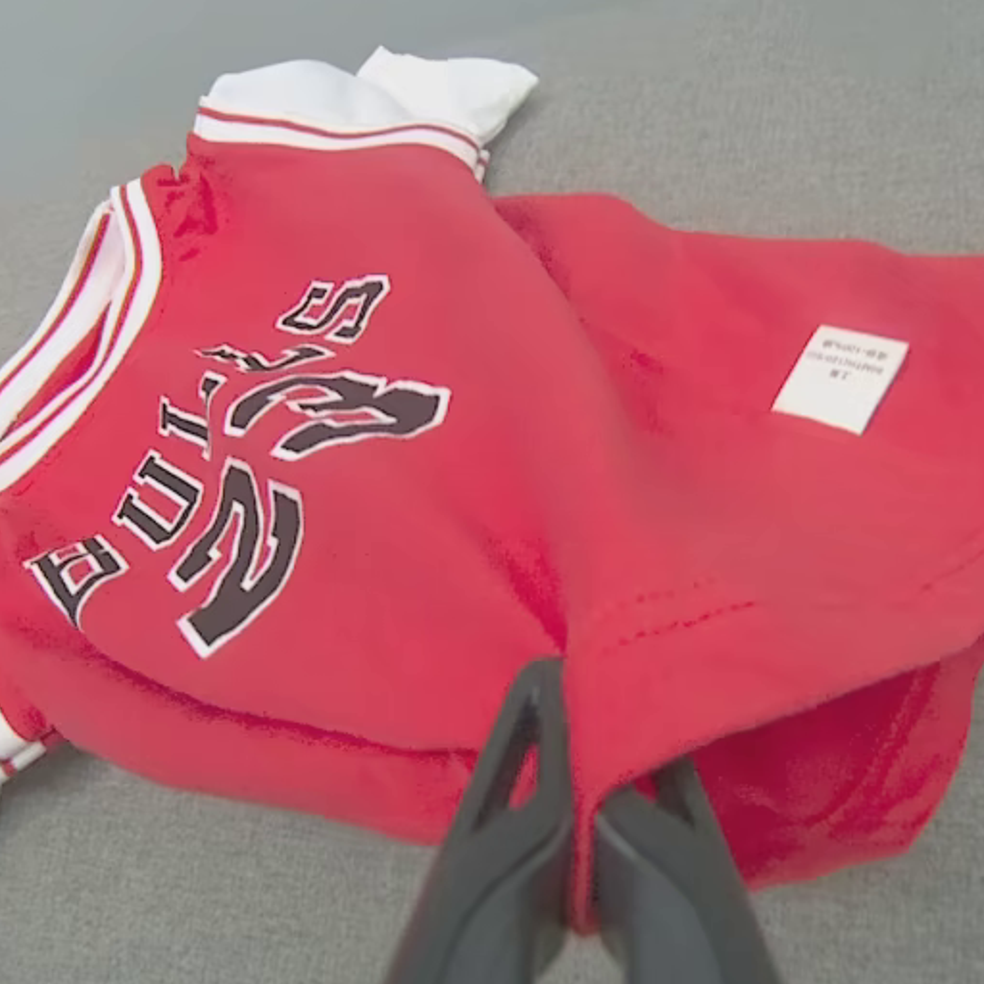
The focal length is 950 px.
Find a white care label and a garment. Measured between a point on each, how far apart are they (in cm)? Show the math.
White care label: pixel (848, 362), depth ≈ 25.4 cm
Garment: pixel (379, 452), depth ≈ 26.1 cm
Gap across the image ≈ 13.0 cm
Depth gap = 26.1 - 25.4 = 0.7 cm
Total distance = √(gap across the image² + depth gap²) = √(13.0² + 0.7²) = 13.0 cm
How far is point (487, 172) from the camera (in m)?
0.366
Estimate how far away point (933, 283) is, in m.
0.257
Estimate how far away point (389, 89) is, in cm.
38.4
